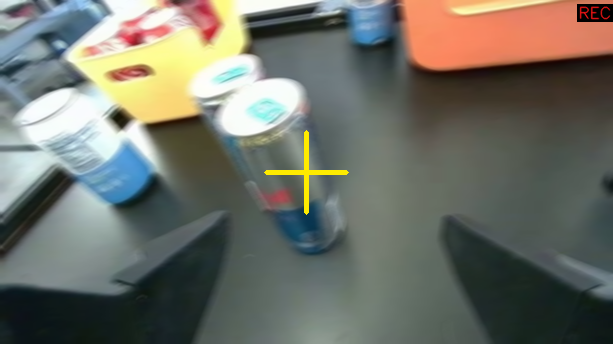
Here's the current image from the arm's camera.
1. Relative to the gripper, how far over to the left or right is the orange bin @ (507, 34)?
Right by 19.4 centimeters.
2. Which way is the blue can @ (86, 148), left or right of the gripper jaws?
Left.
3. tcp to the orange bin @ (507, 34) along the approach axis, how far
25.3 centimeters.
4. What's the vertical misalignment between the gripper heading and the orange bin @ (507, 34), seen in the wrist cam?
Up by 8.4 centimeters.
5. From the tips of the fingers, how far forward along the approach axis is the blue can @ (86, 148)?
19.5 centimeters.
